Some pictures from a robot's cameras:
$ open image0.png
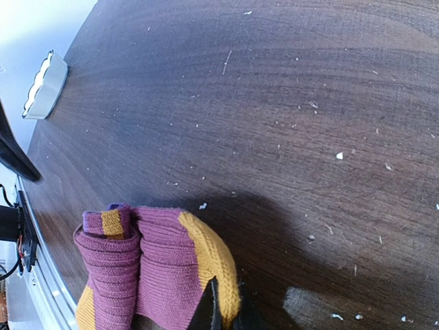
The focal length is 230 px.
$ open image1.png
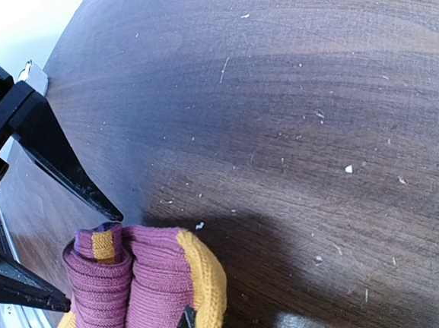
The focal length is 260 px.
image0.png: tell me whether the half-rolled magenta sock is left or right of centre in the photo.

left

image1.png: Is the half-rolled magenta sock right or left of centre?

left

